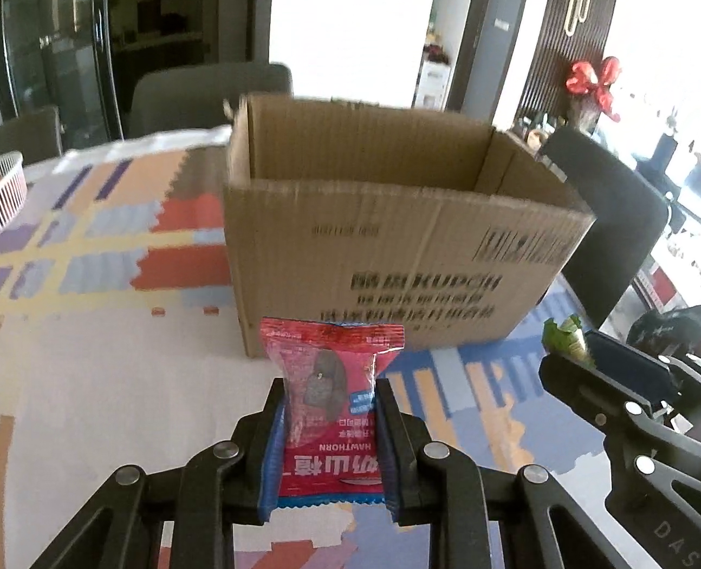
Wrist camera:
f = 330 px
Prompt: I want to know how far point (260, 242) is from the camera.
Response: Looks like 157 millimetres.

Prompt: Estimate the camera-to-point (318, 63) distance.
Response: That's 1088 millimetres.

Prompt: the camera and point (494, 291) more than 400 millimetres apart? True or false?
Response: False

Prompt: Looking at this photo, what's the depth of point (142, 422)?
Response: 190 millimetres from the camera.

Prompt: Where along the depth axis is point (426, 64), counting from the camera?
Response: It's about 2800 millimetres away.

